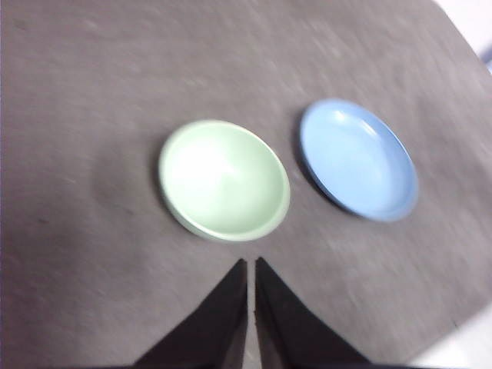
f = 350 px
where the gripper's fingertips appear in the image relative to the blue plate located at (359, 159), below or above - below
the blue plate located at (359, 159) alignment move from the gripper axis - right by 16.3cm, down by 7.9cm
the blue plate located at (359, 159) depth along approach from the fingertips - 40.8cm
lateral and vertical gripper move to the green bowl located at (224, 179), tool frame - left by 3.3cm, down by 6.3cm
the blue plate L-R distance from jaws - right by 16.3cm
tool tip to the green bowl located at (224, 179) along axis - 27.2cm
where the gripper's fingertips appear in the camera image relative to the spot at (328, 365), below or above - above
